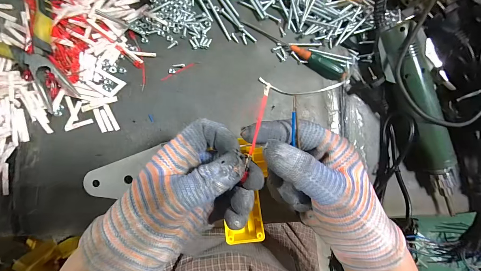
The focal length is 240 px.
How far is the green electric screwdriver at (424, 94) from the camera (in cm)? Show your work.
Edge pixels: (397, 23), (448, 214)
Real size across the line of sight ≈ 24.5 cm
Apparent size = √((448 − 397)² + (214 − 23)²) = 198 px
Depth = focal length × real size / apparent size = 240 × 24.5 / 198 = 29.7 cm
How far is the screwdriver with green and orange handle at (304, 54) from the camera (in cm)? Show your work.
Edge pixels: (241, 22), (347, 76)
Real size across the line of sight ≈ 14.9 cm
Apparent size = √((347 − 241)² + (76 − 22)²) = 119 px
Depth = focal length × real size / apparent size = 240 × 14.9 / 119 = 30.1 cm
